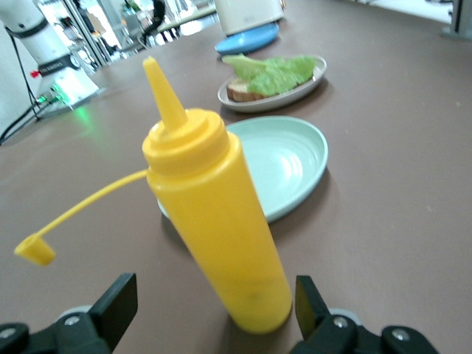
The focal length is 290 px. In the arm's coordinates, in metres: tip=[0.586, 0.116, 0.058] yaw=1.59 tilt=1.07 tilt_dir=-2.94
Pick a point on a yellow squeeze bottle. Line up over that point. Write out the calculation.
Yellow squeeze bottle: pixel (214, 220)
Where the gripper would land: (219, 282)
Offset right in the picture: about 0.017 m
Offset up in the picture: about -0.004 m
Picture right, in the arm's axes = (cos(yaw), sin(yaw)) = (cos(1.59), sin(1.59)) = (-0.019, 1.000)
Picture up, in the arm's axes = (-sin(yaw), cos(yaw)) = (-1.000, -0.019)
Move = offset right * picture right + offset up * picture up = 0.017 * (-0.019, 1.000) + (-0.004) * (-1.000, -0.019) = (0.004, 0.017) m
Goal = tip + move = (0.586, 0.116) + (0.004, 0.017) = (0.590, 0.133) m
Length of the move = sqrt(0.004^2 + 0.017^2) = 0.017 m
Lined up already (within 0.02 m)? 0.017 < 0.02, so yes
